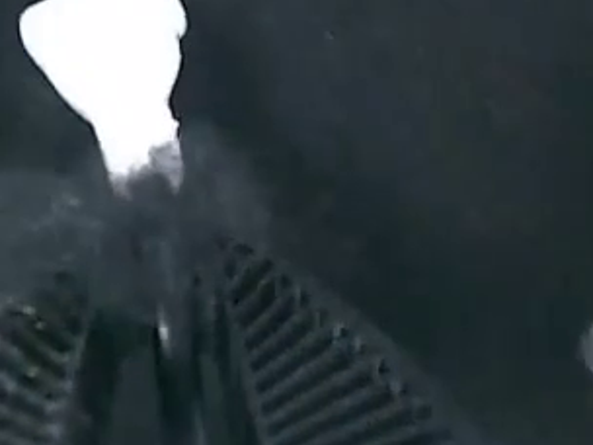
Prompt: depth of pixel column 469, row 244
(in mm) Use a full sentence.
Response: In camera coordinates, pixel column 469, row 244 has a depth of 185 millimetres.

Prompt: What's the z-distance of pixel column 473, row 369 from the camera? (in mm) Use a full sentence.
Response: The distance between the camera and pixel column 473, row 369 comes out to 189 millimetres.

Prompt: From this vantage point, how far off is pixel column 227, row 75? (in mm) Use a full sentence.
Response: The picture puts pixel column 227, row 75 at a depth of 167 millimetres.

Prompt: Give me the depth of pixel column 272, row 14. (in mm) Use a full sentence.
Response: The distance between the camera and pixel column 272, row 14 comes out to 168 millimetres.

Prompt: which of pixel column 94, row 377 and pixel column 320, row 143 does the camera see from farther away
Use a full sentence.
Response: Out of pixel column 94, row 377 and pixel column 320, row 143, the one further from the camera is pixel column 320, row 143.

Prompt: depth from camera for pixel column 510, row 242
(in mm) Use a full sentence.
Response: Pixel column 510, row 242 sits 187 millimetres from the camera.

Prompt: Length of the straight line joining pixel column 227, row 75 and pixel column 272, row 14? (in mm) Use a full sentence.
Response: The distance from pixel column 227, row 75 to pixel column 272, row 14 is 15 millimetres.

